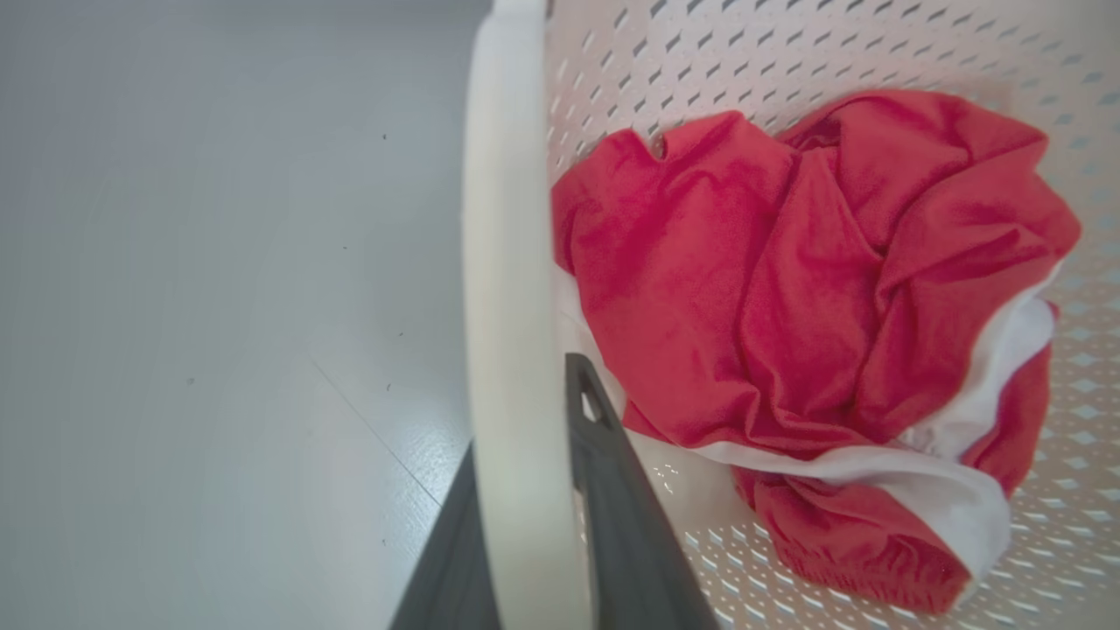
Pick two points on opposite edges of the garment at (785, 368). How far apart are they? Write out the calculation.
Real size ≈ 18.2 cm
Edge pixels: (757, 516), (837, 102)
Size in pixels = √((837 - 757)² + (516 - 102)²) = 422 px
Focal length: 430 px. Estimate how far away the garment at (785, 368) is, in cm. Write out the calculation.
Depth = focal length · real size / size in pixels = 430 · 18.2 / 422 = 18.5 cm
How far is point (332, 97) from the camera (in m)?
0.195
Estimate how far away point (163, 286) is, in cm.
17.9
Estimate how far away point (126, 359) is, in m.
0.176
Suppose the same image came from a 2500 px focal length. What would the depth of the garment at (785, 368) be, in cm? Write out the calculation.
Depth = focal length · real size / size in pixels = 2500 · 18.2 / 422 = 107.8 cm
